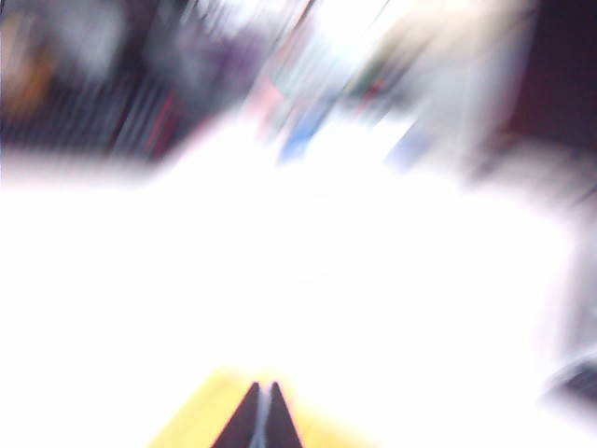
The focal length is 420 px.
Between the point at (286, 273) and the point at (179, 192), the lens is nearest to the point at (286, 273).
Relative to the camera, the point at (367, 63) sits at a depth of 66.6 cm.
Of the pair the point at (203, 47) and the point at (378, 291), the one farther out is the point at (203, 47).
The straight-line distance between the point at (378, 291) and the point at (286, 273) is 10.7 cm.
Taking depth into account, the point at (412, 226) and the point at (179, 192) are 32.4 cm apart.
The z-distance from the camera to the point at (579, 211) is 50.9 cm.
